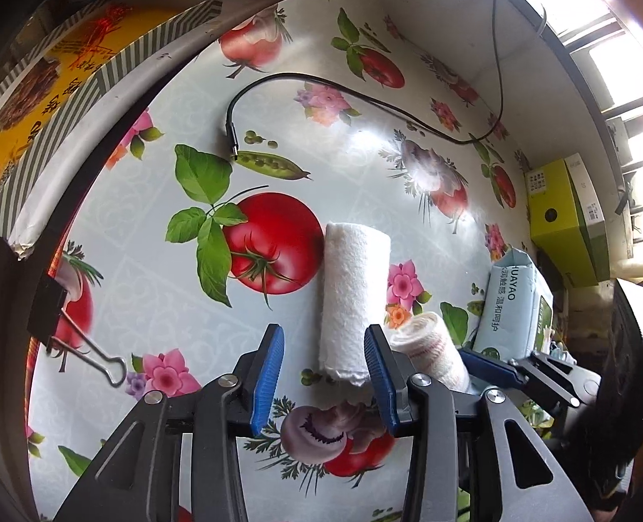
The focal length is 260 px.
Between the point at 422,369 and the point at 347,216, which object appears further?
the point at 347,216

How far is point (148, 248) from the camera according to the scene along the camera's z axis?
0.132m

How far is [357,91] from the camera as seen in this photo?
0.697 feet

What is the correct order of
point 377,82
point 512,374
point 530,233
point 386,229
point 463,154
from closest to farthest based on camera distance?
point 512,374, point 386,229, point 377,82, point 463,154, point 530,233

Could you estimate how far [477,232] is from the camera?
246 mm

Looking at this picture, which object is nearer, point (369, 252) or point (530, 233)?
point (369, 252)

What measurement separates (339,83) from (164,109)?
0.530 feet

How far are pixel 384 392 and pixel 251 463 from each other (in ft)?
0.434

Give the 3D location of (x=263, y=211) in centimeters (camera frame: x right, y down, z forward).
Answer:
(-3.8, -3.3, 16.3)

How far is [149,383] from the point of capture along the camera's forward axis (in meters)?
0.119

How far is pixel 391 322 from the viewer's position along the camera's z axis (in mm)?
186

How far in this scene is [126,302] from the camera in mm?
122

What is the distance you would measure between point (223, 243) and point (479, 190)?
0.291m

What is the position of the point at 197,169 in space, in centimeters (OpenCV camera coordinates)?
(-8.2, -6.1, 14.9)

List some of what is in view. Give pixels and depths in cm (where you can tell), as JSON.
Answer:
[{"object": "binder clip", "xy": [69, 333]}, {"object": "white towel roll", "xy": [352, 300], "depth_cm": 15.5}, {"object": "yellow-green box", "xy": [564, 221]}, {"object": "patterned tablecloth", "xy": [157, 287], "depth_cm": 13.1}]

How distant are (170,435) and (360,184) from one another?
0.644 ft

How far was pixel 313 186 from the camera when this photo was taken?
17.8 cm

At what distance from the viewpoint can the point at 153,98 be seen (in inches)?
4.84
